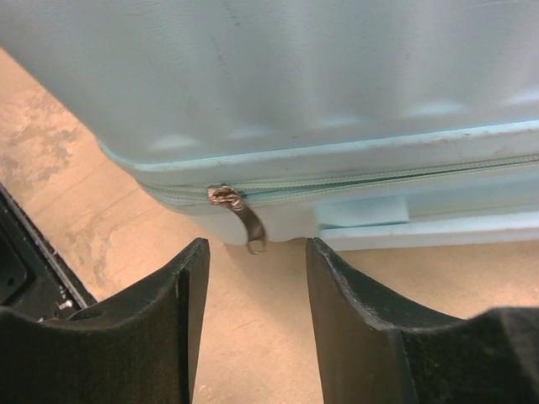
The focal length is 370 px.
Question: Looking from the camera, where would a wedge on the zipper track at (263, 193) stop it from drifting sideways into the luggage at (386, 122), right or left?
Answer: Right

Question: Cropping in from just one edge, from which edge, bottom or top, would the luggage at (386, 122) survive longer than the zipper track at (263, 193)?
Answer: Bottom

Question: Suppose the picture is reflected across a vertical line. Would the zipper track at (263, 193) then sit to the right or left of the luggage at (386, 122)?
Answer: Right

